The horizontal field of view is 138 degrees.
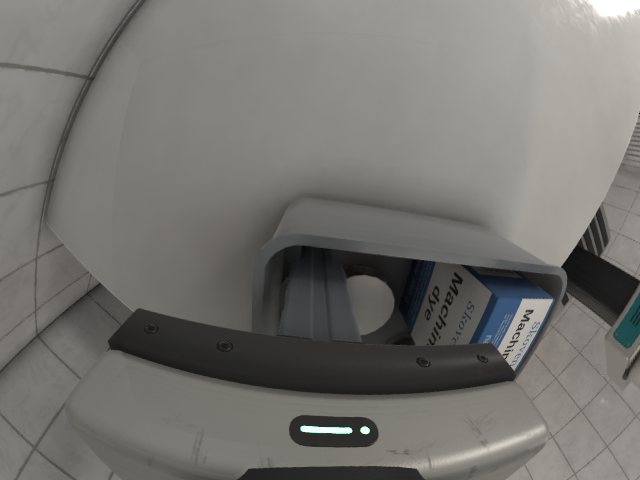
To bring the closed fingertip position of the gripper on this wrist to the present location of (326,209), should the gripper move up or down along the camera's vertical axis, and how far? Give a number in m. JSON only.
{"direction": "up", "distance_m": 0.033}

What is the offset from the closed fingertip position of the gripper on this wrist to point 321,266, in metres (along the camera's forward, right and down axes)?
(-0.052, 0.005, 0.005)

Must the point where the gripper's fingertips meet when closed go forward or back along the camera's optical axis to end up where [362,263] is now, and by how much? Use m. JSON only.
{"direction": "forward", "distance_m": 0.048}

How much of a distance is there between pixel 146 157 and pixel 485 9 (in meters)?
0.394

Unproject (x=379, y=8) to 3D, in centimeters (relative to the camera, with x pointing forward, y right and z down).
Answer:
(17.7, 5.6, -21.7)

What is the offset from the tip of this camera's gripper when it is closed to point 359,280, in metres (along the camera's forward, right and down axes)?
(0.026, 0.039, 0.026)

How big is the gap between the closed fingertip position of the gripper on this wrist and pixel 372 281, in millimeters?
64

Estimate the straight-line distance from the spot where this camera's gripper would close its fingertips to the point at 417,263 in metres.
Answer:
0.104

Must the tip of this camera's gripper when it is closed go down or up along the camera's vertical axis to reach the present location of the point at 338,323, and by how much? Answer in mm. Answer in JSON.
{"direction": "down", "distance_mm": 23}

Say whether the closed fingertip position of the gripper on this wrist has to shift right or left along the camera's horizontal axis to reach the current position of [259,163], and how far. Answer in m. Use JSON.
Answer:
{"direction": "left", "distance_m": 0.050}

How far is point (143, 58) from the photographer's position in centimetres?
18.4

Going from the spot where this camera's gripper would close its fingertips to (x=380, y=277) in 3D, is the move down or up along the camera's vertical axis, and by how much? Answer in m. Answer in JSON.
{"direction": "down", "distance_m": 0.027}

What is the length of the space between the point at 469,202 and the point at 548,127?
15.2 cm

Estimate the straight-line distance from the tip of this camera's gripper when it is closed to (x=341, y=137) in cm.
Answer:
10.4

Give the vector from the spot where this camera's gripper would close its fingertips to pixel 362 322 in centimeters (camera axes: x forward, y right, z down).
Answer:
(4.2, 4.6, 7.1)

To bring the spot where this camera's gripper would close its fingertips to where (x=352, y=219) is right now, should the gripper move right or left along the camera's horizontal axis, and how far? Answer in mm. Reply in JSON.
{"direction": "right", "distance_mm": 26}

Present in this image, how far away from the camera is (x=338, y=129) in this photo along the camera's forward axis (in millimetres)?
218

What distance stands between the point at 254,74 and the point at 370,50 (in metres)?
0.106

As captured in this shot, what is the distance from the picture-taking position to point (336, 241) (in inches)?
4.90

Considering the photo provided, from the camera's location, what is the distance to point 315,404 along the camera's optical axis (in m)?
0.052
